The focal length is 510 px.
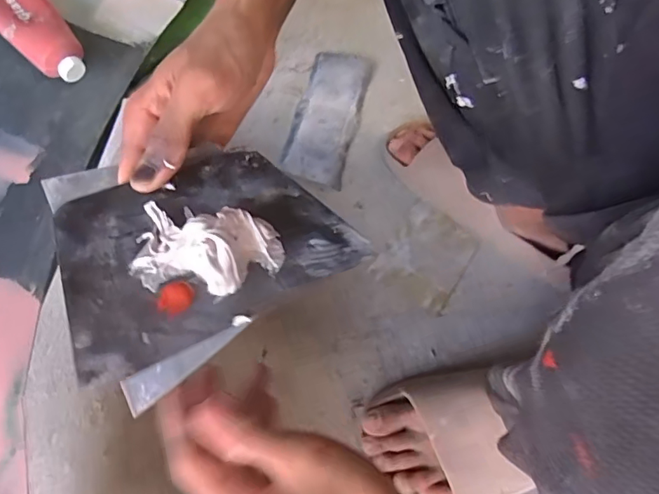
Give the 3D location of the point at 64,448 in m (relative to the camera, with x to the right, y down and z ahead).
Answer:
(-0.279, 0.211, 0.518)

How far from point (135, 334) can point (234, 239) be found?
61mm

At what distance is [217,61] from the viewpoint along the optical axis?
0.241 m

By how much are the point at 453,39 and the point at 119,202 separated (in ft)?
0.931

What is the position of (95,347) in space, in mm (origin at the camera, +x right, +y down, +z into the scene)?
(-91, 39, 189)

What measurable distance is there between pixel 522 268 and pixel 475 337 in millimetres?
111

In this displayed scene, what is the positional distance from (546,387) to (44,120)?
1.193 feet

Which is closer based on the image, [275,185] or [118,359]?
[118,359]

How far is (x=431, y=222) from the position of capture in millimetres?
681

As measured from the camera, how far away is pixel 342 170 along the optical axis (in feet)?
2.310

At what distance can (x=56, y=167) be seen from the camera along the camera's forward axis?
351 mm

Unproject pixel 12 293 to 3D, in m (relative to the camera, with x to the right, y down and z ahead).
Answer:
(-0.215, 0.032, 0.318)

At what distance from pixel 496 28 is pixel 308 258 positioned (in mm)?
230

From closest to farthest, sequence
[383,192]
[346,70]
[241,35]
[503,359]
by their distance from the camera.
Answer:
[241,35], [503,359], [383,192], [346,70]

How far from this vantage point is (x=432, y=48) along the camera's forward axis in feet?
1.337

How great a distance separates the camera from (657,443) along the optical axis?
144 millimetres

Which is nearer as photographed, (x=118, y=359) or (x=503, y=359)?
(x=118, y=359)

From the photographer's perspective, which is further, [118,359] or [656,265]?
[118,359]

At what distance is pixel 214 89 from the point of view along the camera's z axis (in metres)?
0.235

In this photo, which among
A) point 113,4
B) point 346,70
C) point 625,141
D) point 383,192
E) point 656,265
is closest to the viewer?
point 656,265

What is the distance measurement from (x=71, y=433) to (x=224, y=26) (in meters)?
0.471

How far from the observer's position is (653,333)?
146 mm

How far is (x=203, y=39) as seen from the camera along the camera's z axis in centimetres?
24.8
